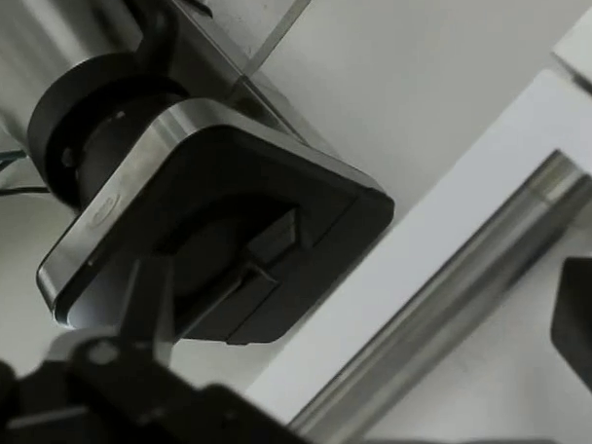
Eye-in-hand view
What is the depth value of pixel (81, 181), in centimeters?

49.0cm.

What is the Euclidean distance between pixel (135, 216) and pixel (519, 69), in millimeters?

357mm.

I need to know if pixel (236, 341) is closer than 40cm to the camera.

Nope.

